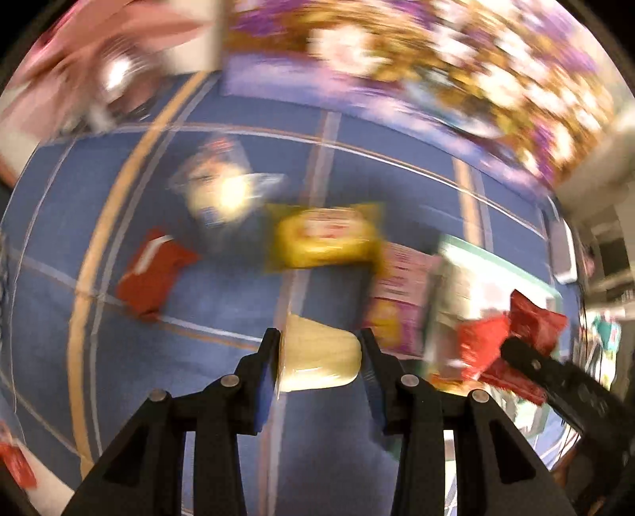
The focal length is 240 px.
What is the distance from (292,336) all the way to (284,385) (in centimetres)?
2.3

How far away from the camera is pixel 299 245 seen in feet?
0.59

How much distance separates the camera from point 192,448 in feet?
0.52

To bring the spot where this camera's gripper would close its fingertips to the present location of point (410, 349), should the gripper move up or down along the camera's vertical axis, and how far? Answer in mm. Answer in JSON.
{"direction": "down", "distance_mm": 26}

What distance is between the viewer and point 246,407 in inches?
2.67

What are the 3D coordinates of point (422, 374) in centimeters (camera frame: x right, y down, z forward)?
(9.3, 9.0, 18.7)

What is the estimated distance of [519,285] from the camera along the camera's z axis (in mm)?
260

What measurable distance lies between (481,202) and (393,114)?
17.7 centimetres

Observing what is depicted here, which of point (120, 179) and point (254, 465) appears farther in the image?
point (120, 179)

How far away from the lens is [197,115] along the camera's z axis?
24.6 cm

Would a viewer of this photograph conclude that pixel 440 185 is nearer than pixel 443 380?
No

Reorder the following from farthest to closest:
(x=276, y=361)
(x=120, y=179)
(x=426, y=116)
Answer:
(x=426, y=116) > (x=120, y=179) > (x=276, y=361)

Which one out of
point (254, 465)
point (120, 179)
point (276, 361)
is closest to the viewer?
point (276, 361)

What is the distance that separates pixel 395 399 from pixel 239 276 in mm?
171

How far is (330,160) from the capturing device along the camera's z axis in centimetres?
25.4

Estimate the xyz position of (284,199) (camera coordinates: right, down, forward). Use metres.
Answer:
(-0.032, -0.072, 0.233)

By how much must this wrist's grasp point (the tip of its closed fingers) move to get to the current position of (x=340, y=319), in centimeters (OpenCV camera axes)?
(2.1, 0.7, 8.2)

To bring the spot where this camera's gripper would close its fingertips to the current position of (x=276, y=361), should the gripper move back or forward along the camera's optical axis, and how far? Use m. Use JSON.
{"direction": "back", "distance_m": 0.032}

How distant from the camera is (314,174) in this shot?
24.6 centimetres

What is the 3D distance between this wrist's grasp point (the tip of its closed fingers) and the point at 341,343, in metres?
0.03

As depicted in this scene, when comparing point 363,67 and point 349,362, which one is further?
point 363,67

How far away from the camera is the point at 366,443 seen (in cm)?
18.6

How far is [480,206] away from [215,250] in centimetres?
34.5

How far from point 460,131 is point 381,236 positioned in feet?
0.71

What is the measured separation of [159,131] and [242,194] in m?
0.19

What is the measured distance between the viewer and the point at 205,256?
206mm

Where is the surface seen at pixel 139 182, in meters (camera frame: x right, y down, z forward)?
(-0.204, -0.104, 0.211)
